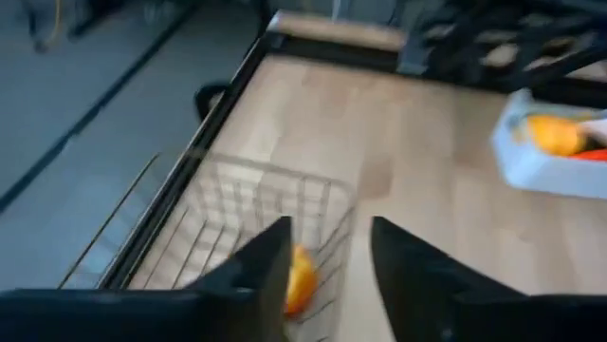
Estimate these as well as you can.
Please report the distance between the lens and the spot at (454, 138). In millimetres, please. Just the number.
508
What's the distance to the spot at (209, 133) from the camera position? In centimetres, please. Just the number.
49.2
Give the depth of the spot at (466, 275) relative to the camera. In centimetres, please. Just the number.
6.4
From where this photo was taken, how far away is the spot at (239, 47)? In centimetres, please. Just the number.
217.0
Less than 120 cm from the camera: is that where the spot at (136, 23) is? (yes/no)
no
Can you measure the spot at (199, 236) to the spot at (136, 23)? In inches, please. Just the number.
102.3
